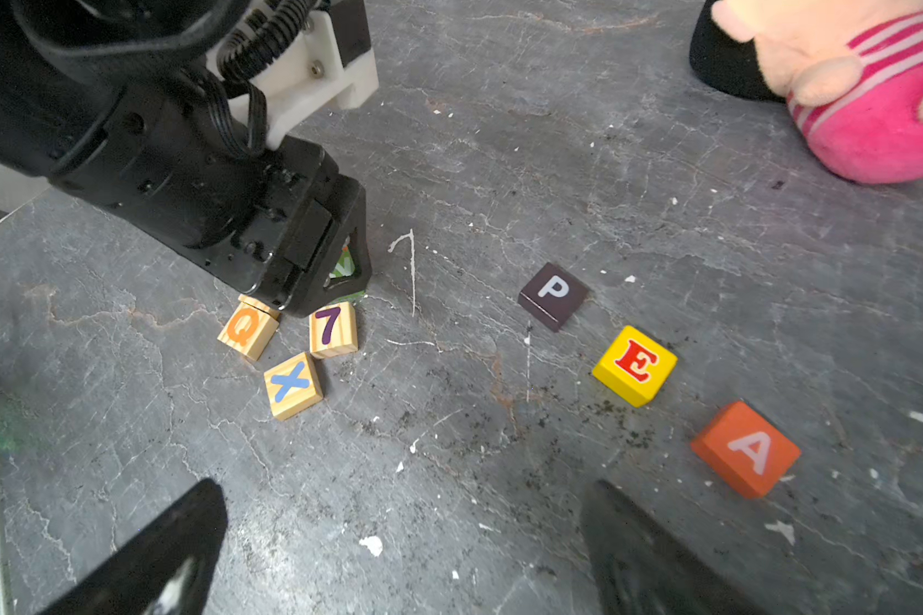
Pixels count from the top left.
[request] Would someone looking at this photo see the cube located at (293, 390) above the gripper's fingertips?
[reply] yes
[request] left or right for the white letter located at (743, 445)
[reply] right
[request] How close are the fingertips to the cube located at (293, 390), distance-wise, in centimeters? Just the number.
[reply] 15.8
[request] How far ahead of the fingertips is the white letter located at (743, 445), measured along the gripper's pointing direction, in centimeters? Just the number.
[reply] 6.7
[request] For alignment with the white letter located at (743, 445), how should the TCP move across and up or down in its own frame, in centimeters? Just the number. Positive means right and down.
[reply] 16.1, 5.8
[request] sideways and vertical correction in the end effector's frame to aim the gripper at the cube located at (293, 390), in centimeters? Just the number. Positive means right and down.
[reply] -7.4, 7.3
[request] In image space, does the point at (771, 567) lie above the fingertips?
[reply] no
